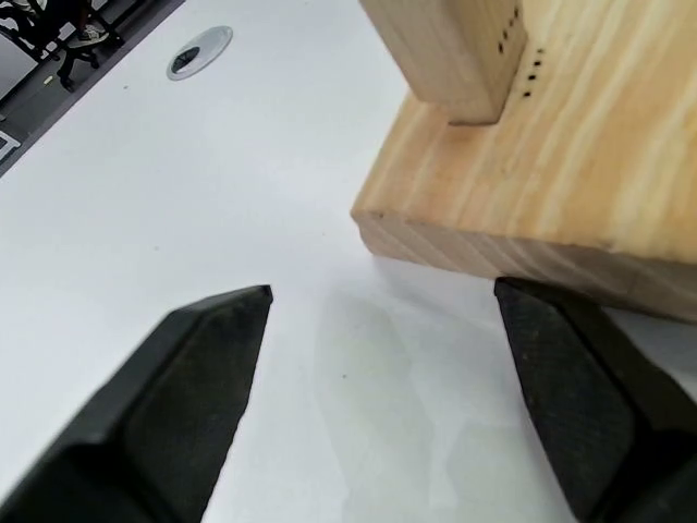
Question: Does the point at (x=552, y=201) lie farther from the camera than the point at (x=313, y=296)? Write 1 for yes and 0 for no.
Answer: 0

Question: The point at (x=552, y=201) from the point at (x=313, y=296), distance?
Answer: 8.2 centimetres.

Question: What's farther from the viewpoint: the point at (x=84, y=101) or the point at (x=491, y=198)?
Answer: The point at (x=84, y=101).

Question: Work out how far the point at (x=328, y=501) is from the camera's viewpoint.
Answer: 9.0 centimetres.

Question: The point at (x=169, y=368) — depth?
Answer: 5.7 centimetres.

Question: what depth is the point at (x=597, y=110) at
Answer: 8.0 centimetres.

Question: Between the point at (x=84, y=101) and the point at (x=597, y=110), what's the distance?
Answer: 40.0 centimetres.

